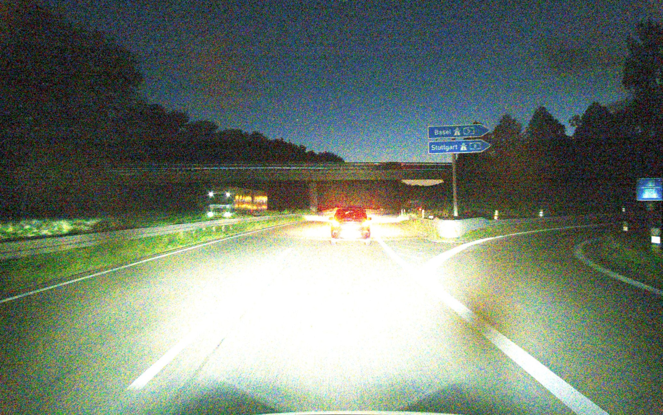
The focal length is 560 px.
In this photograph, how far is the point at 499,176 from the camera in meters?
60.5

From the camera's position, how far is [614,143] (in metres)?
68.2

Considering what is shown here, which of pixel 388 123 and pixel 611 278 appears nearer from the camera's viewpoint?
pixel 611 278

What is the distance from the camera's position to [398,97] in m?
33.6

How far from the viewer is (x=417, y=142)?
33.8m

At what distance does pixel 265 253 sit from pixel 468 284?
830 centimetres

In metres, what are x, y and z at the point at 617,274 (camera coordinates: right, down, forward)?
(6.92, 1.65, 13.76)

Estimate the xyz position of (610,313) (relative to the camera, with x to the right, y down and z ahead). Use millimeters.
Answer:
(4117, 1563, 8388)

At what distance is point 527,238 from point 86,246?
848 inches

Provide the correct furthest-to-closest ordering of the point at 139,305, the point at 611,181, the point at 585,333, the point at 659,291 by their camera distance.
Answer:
the point at 611,181, the point at 659,291, the point at 139,305, the point at 585,333

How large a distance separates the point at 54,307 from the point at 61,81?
3886 cm

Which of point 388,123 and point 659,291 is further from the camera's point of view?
point 388,123

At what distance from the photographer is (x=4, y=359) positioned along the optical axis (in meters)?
5.39

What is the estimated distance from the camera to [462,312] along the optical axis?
8.21m

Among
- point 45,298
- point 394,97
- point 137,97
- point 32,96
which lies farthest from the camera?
point 137,97

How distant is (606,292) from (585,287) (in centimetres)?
64

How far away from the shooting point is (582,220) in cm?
4473

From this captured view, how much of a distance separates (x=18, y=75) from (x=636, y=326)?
37249 millimetres

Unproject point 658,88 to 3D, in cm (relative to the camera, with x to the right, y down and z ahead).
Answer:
(3950, -1349, 6852)

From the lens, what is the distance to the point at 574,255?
19.9 meters

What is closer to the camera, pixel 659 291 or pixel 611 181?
pixel 659 291

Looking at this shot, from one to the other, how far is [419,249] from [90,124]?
95.8 feet

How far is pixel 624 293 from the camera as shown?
10537 millimetres
